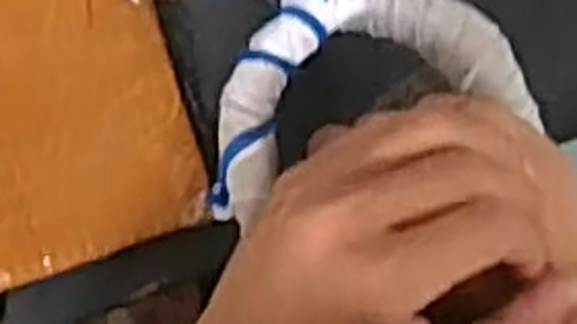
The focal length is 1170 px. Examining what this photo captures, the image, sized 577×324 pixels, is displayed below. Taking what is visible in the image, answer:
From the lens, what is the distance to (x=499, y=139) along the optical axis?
0.396 metres

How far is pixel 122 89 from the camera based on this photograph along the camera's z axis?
0.512 m

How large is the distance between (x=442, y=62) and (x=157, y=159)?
0.139m

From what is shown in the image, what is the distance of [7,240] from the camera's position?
20.06 inches

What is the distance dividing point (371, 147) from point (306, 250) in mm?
42

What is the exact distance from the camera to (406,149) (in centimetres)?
37.5

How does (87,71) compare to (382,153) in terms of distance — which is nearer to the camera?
(382,153)

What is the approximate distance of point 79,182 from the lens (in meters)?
0.513

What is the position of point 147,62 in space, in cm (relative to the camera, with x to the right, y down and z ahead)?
(-6.2, -4.3, 51.2)

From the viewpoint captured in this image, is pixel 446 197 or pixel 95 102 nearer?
pixel 446 197

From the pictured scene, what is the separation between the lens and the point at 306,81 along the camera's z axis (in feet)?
1.781

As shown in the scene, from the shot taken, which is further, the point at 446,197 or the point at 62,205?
the point at 62,205

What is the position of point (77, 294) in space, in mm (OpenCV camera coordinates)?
(-95, 59, 524)

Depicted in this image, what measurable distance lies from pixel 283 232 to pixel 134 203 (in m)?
0.161

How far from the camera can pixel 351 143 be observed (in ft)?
1.242

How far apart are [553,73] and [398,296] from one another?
0.704ft

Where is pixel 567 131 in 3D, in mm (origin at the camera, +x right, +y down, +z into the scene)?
(126, -14, 527)

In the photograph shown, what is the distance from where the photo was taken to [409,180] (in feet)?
1.209

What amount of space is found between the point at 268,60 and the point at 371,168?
8.3 centimetres

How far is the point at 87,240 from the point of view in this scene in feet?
1.687

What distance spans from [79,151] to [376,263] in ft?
0.663
